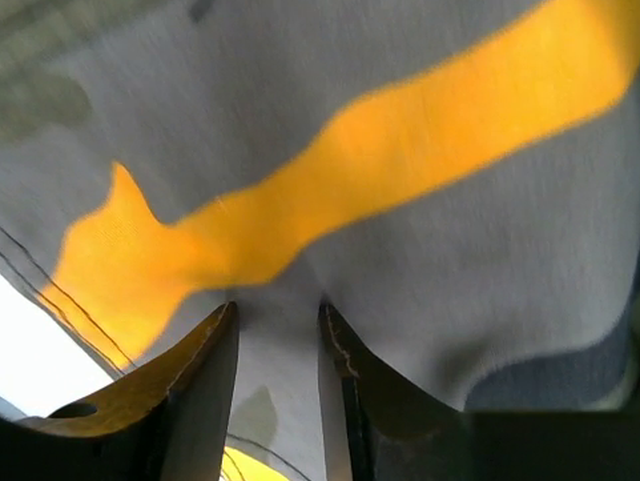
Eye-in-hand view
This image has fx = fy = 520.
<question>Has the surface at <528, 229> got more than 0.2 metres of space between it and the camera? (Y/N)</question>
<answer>N</answer>
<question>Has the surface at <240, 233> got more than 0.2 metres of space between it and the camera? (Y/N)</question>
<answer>N</answer>
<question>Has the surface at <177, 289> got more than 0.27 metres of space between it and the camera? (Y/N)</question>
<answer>N</answer>
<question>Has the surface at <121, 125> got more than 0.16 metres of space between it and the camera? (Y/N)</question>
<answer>N</answer>
